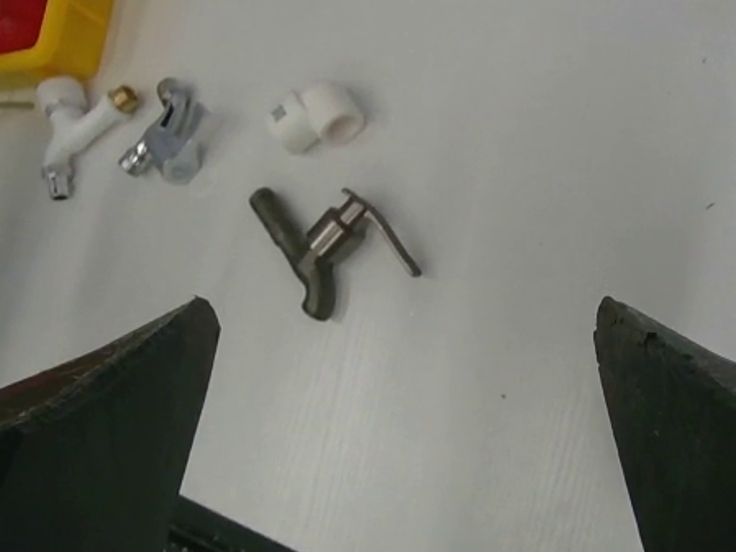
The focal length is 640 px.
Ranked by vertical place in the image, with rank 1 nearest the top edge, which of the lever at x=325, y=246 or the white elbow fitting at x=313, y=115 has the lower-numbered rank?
the white elbow fitting
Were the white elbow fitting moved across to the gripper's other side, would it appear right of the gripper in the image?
yes
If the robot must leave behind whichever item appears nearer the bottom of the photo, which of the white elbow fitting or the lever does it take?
the white elbow fitting
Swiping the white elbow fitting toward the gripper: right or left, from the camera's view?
right
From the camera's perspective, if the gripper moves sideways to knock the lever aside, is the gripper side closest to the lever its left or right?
left
